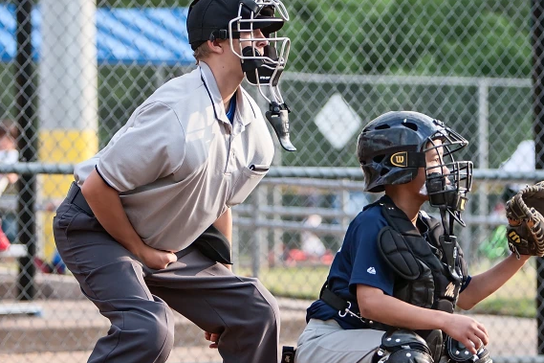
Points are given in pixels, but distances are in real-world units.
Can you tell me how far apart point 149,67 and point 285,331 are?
17.8 meters

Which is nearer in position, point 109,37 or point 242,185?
point 242,185

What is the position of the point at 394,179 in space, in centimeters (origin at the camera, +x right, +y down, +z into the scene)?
(42, -1, 728)

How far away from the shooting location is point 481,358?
717cm

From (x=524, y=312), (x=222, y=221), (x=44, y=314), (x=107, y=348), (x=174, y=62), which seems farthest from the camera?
(x=174, y=62)

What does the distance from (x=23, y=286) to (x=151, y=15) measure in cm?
903

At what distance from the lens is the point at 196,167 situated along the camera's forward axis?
709 cm

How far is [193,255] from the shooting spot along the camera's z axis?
26.3ft

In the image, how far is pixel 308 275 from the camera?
2571cm

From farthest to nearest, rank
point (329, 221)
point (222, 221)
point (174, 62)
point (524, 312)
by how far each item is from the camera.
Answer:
point (329, 221) > point (174, 62) > point (524, 312) > point (222, 221)

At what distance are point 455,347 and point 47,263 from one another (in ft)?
41.2

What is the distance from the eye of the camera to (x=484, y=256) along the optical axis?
26488 millimetres

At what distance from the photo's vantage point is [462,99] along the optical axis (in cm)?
3639

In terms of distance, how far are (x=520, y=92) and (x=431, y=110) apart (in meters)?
1.52

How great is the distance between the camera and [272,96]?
7.78 m

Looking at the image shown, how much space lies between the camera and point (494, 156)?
119 ft

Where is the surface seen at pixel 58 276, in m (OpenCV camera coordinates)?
(-1.88, 0.84, 18.75)

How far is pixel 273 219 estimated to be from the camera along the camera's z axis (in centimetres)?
2811

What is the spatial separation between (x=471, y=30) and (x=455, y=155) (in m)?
25.4

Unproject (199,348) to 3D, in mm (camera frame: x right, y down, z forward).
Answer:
(-503, 1151, 14671)

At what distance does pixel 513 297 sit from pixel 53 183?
17.0ft

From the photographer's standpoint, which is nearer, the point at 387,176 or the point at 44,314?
the point at 387,176
